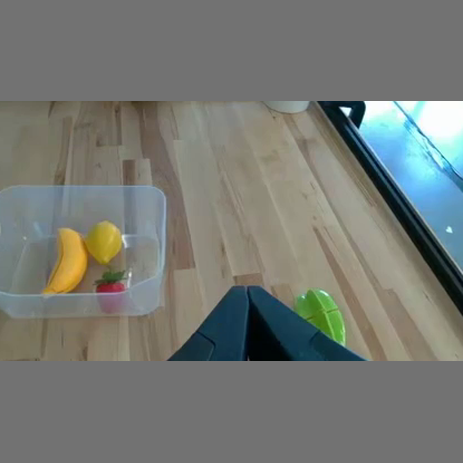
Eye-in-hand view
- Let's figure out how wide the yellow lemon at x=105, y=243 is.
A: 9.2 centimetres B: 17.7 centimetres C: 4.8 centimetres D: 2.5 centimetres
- C
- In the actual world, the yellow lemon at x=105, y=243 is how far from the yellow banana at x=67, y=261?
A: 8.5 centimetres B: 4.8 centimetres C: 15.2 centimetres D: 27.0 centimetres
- B
